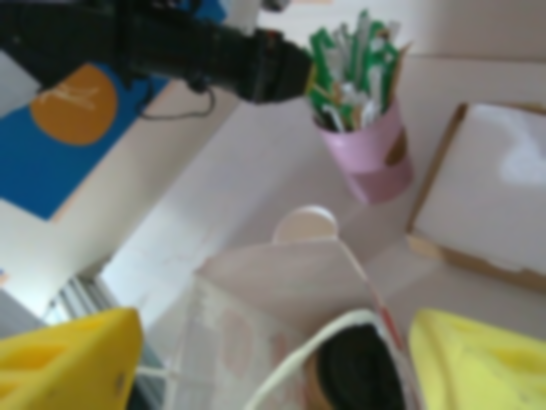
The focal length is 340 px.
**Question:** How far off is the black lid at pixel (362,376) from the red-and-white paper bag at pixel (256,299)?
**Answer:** They're about 11.4 cm apart.

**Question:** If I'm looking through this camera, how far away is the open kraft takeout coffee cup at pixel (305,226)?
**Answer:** I'd say 45.9 cm.

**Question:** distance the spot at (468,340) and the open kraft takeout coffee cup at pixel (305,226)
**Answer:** About 38.7 cm apart.

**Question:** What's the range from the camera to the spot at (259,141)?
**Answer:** Close to 70.8 cm.

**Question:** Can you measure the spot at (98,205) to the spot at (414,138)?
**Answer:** Around 66.4 cm, point to point.

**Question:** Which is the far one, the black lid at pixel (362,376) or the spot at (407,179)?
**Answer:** It's the spot at (407,179).

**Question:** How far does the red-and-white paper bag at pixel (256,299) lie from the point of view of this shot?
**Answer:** I'd estimate 29.2 cm.

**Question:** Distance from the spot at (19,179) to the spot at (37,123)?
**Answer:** About 11.3 cm.

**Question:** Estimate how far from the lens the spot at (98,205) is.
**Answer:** Roughly 75.0 cm from the viewpoint.

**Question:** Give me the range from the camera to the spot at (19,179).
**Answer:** 62.8 cm.

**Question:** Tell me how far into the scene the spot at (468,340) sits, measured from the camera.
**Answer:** Somewhere near 7.2 cm.

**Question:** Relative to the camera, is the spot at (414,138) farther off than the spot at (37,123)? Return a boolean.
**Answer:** False

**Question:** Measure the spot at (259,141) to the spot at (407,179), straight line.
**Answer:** 33.0 cm or so.

